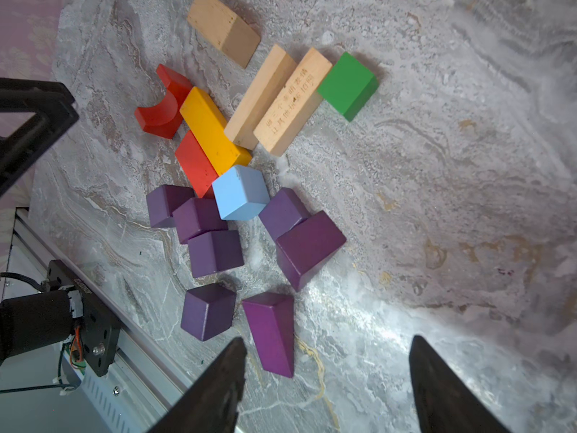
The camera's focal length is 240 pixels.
**Question:** Sweeping your gaze up the frame from its lower edge, which would you notice first, the light blue block at [242, 197] or the green block at [348, 86]?
a) the light blue block b) the green block
**Answer:** a

**Question:** Someone faces the lens and wants the light blue block at [242, 197]. Starting from the green block at [348, 86], which way should they reach, their left or right?
a) left b) right
**Answer:** b

**Question:** Looking from the camera, should the label 'the green block at [348, 86] is on the right of the light blue block at [242, 197]' be rejected?
a) no b) yes
**Answer:** a

